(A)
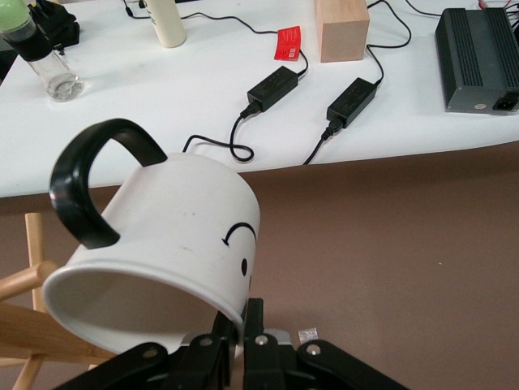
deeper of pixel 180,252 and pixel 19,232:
pixel 19,232
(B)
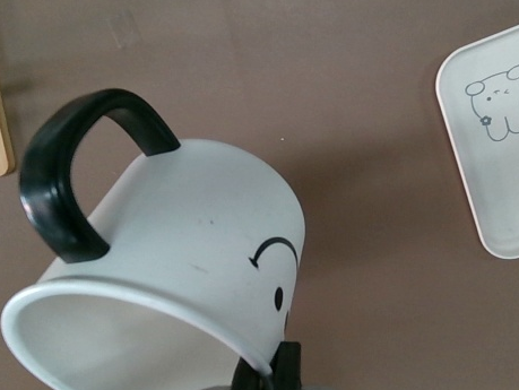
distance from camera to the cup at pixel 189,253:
13.7 centimeters
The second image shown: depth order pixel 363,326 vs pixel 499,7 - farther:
pixel 363,326
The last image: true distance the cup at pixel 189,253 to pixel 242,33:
31.4 centimeters
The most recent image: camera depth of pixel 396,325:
45.9 centimeters
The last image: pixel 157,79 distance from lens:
41.9 centimeters
